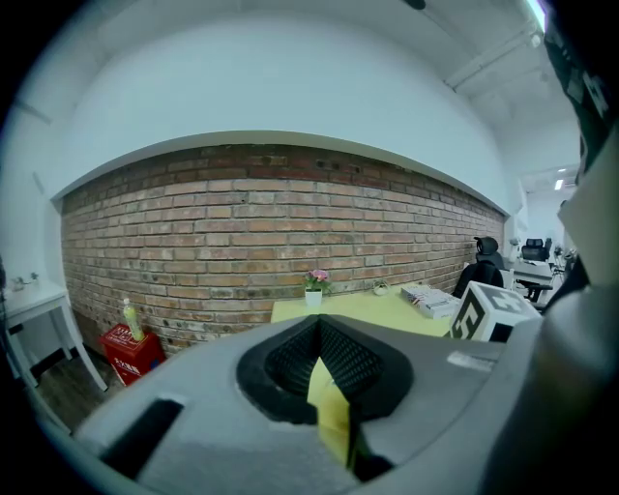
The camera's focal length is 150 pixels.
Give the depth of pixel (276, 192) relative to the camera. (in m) 0.594 m
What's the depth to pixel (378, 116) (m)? 0.513 m
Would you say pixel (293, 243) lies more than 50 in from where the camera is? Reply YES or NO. NO
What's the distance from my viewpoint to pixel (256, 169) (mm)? 570 mm
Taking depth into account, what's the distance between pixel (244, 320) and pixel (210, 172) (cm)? 68.0 cm
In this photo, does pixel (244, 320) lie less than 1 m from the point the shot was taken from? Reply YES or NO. YES
